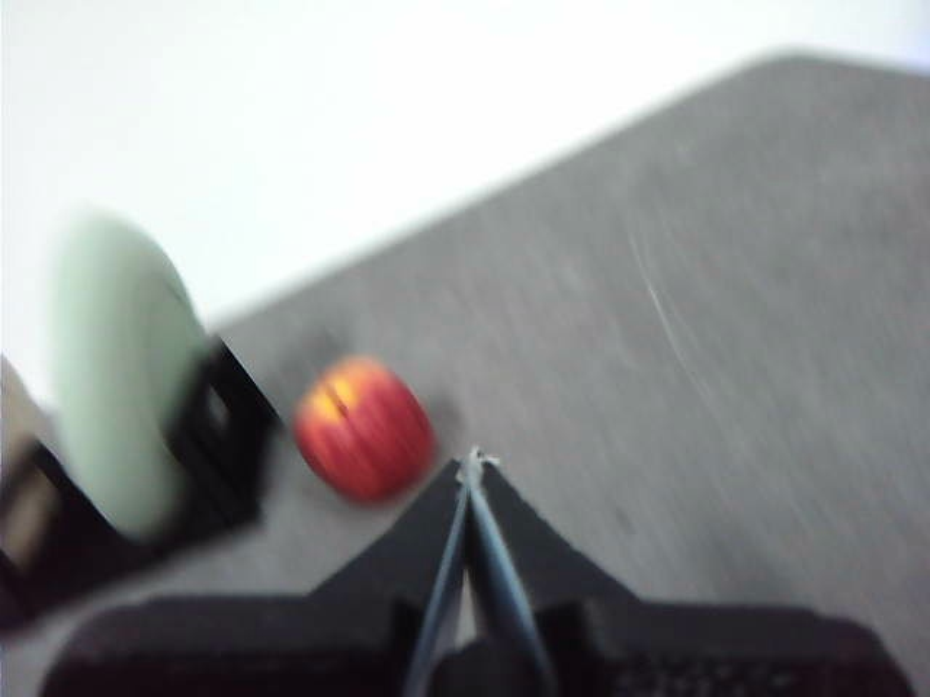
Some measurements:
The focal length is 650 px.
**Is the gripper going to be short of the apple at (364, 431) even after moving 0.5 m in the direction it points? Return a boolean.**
False

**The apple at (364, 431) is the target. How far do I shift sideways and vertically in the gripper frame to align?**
0.060 m left and 0.098 m down

